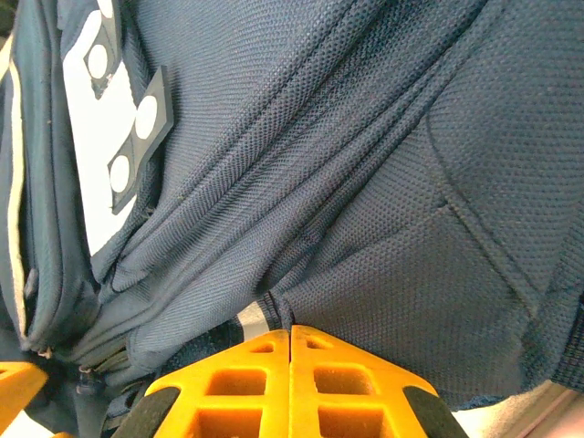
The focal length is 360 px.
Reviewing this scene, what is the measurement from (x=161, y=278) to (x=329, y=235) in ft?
0.23

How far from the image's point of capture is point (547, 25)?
2.23 inches

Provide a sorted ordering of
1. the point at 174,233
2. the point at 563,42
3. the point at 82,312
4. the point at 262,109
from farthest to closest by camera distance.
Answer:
1. the point at 82,312
2. the point at 174,233
3. the point at 262,109
4. the point at 563,42

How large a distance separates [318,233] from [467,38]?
49 mm

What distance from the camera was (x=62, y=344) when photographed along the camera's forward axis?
196 mm

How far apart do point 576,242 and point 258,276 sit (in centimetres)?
6.8

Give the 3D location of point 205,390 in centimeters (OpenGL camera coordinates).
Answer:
(-1.5, -3.1, -6.4)

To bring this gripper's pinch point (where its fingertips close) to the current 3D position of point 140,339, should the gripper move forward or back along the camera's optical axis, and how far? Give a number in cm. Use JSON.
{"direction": "forward", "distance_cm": 4.6}

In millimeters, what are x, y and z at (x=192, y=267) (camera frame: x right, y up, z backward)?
(-30, -16, -110)

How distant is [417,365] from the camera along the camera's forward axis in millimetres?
84

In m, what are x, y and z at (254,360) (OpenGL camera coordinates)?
(-0.007, -0.030, -0.073)

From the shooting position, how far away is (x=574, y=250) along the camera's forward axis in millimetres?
67

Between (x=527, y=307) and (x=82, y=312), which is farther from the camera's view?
(x=82, y=312)

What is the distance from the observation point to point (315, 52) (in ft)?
0.23

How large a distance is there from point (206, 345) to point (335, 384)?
0.221 ft

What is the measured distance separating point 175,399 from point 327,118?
0.201ft

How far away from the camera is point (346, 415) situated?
0.195 ft

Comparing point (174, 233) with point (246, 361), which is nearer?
point (246, 361)

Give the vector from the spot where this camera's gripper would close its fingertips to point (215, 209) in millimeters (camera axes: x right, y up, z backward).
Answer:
(-21, 36, -5)

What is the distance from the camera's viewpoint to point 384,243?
2.98 inches

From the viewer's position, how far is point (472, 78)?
6.3 cm

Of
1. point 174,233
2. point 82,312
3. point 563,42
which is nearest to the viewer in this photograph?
point 563,42

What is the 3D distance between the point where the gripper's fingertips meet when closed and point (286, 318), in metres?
0.007

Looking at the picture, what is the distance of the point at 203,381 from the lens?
0.07 meters

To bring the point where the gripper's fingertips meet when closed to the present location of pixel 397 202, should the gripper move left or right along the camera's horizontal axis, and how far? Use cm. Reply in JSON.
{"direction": "right", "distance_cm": 2.1}
